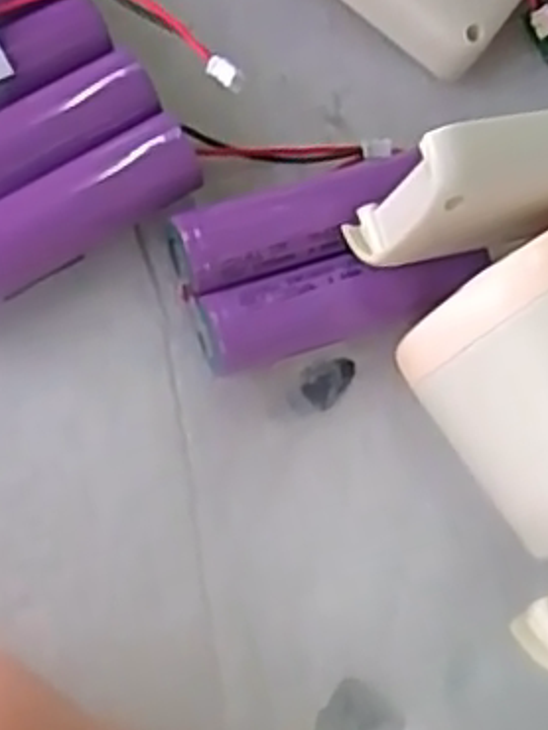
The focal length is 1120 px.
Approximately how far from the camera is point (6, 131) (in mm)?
240

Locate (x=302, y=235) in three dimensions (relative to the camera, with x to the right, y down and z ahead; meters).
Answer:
(0.006, -0.028, 0.241)

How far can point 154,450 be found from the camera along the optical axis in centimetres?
24.0

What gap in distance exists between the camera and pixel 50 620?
0.752 feet

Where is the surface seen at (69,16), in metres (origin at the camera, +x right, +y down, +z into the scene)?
(-0.046, -0.078, 0.251)

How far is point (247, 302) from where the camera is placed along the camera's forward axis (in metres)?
0.239

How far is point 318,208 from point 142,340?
0.048 m

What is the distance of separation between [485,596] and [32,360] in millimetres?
111

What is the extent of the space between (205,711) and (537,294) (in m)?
0.108

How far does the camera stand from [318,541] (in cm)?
24.3

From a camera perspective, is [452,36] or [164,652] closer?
[164,652]

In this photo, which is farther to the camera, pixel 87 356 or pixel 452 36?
pixel 452 36

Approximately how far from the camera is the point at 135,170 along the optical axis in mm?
238

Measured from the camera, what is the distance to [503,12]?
0.270 meters

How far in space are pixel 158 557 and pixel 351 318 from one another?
0.066 metres

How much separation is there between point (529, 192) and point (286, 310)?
0.056 m

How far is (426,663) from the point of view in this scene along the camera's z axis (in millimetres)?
239

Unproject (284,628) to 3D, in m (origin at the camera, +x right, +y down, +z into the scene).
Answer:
(0.002, 0.056, 0.237)

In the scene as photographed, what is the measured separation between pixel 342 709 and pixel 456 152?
0.117 meters

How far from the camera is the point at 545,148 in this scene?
0.214m
